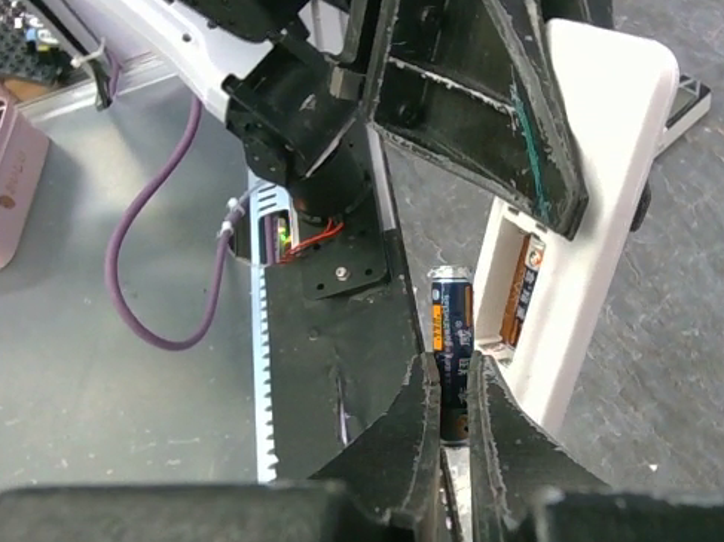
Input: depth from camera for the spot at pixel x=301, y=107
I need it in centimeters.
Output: Approx. 44.7 cm
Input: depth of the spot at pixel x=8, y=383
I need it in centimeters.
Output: Approx. 59.1 cm
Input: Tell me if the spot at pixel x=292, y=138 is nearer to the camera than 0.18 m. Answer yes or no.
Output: No
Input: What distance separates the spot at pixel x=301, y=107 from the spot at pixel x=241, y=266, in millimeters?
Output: Approx. 172 mm
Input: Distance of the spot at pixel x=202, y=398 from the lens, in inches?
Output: Approx. 20.0 in
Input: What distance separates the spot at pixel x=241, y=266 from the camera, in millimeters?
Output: Approx. 568 mm
